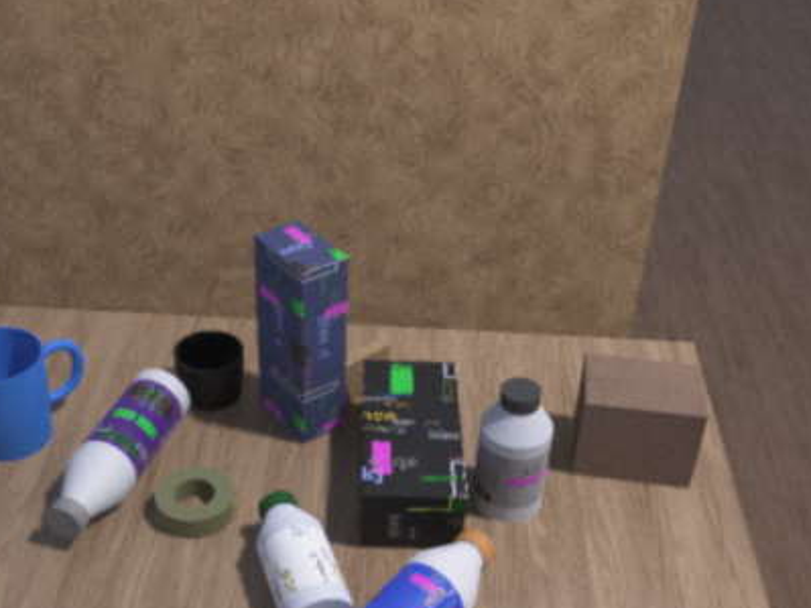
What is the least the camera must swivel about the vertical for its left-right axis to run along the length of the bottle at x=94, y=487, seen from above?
73 degrees
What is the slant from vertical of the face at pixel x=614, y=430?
0 degrees
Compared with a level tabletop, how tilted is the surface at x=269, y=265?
89 degrees
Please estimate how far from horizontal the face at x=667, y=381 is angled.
0 degrees
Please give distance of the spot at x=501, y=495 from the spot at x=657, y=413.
5 inches
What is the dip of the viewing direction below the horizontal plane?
34 degrees
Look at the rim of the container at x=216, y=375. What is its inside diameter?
2 inches
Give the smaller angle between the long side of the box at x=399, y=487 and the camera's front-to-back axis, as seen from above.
3 degrees
